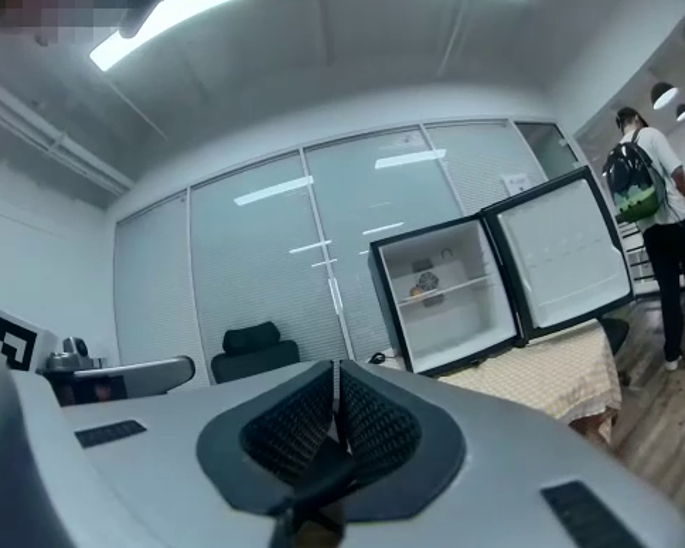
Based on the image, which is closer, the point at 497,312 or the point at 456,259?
the point at 497,312

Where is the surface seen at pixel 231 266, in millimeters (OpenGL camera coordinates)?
(-853, 46, -1532)

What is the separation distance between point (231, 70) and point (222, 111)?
504 mm

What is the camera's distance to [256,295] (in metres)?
1.49

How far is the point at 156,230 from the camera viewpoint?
64.04 inches

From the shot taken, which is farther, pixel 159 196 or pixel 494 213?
pixel 159 196

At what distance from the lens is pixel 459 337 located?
2.644 ft

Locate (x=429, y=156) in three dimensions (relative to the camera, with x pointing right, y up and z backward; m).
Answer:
(0.749, 0.987, -1.601)

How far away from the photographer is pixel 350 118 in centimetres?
168.7

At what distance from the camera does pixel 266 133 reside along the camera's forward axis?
5.550 feet

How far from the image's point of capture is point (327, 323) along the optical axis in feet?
4.73

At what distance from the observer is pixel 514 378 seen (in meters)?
0.44

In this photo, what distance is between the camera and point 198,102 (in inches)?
70.45

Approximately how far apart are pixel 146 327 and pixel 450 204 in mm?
2792

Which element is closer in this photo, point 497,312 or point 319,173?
point 497,312

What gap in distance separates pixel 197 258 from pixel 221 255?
0.785 ft

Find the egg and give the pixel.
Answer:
(418, 289)

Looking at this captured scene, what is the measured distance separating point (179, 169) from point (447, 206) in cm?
253.0
